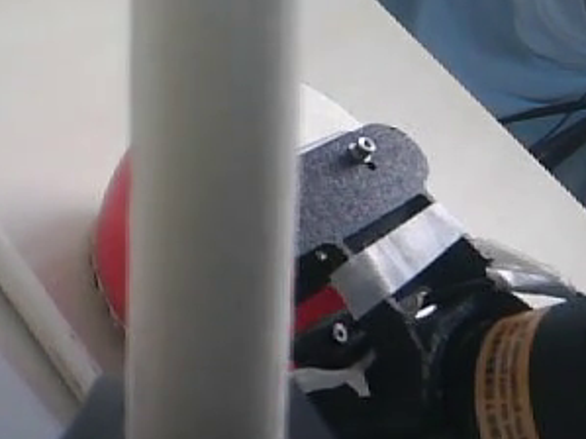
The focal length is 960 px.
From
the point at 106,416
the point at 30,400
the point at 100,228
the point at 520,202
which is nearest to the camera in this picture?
the point at 106,416

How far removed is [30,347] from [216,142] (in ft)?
1.064

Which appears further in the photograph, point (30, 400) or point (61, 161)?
point (61, 161)

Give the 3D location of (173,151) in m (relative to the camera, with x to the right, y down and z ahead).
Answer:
(-0.009, -0.005, 0.072)

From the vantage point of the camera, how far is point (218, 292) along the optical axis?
7.5cm

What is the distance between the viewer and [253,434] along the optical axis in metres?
0.080

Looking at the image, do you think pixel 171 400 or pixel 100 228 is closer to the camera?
pixel 171 400

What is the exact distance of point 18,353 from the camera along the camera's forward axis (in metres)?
0.371

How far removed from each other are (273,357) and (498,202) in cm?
72.0

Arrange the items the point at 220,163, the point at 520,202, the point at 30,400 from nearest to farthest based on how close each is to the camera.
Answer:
the point at 220,163 → the point at 30,400 → the point at 520,202

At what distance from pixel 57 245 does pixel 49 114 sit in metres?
0.088

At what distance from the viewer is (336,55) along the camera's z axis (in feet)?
2.504

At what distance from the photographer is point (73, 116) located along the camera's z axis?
0.487 m

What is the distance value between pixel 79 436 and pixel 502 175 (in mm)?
755

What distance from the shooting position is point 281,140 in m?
0.074

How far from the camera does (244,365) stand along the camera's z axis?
78 mm

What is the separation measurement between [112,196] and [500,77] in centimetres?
170.0

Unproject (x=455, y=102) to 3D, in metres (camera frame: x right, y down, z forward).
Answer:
(0.142, -0.103, 0.864)

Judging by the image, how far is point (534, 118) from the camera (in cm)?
208.5

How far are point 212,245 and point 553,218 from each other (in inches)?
31.27

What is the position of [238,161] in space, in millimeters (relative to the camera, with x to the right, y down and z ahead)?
(-4, -4, 73)

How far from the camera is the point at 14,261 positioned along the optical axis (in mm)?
386

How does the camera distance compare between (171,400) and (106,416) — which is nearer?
(171,400)
